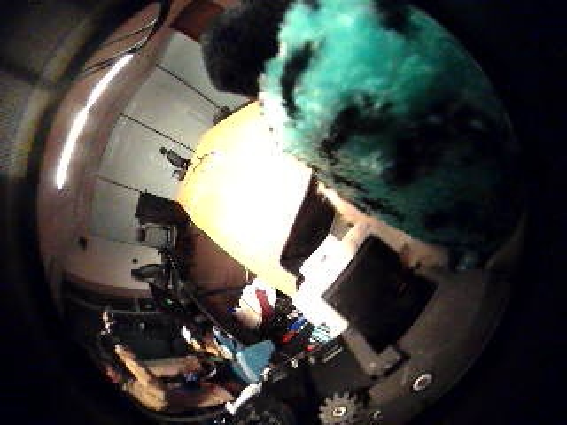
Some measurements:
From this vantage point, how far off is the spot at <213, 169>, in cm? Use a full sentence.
Seen from the camera, the spot at <213, 169> lies at a depth of 112.7 cm.
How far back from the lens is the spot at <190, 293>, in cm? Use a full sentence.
The picture puts the spot at <190, 293> at a depth of 72.4 cm.
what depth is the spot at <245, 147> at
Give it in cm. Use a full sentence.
The z-distance from the camera to the spot at <245, 147> is 92.0 cm.
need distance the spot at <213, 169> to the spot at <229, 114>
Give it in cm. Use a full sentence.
Going straight from the spot at <213, 169> to the spot at <229, 114> covers 95.2 cm.
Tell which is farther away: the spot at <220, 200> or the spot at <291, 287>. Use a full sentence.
As for the spot at <220, 200> and the spot at <291, 287>, the farther away is the spot at <220, 200>.
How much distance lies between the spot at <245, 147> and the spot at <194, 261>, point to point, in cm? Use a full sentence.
The 3D distance between the spot at <245, 147> and the spot at <194, 261> comes to 277.4 cm.
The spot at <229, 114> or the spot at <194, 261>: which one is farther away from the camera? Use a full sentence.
From the camera's viewpoint, the farther of the spot at <229, 114> and the spot at <194, 261> is the spot at <194, 261>.
